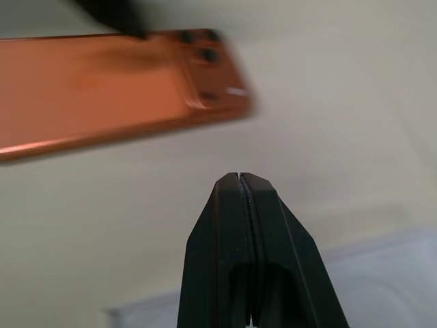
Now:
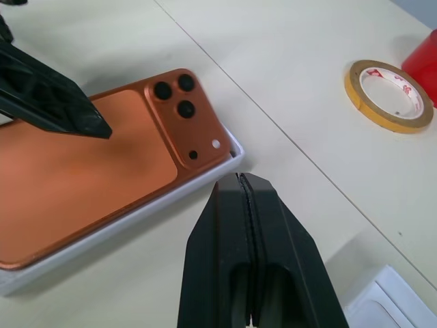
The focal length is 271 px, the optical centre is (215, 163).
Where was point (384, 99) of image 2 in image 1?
out of view
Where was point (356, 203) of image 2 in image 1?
out of view
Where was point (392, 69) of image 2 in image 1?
out of view
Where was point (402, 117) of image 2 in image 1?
out of view
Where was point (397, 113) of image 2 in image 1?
out of view
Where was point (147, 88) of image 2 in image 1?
moved
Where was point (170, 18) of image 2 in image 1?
[371, 78]
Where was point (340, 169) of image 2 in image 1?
out of view
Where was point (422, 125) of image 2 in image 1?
out of view
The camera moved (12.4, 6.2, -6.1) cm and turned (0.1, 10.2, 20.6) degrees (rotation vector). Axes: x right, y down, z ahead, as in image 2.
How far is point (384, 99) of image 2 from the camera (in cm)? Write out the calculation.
Same point in image 1: out of view, so can't triangulate
Estimated depth: about 34.3 cm
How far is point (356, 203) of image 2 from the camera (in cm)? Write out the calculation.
Same point in image 1: out of view, so can't triangulate
Estimated depth: about 25.5 cm
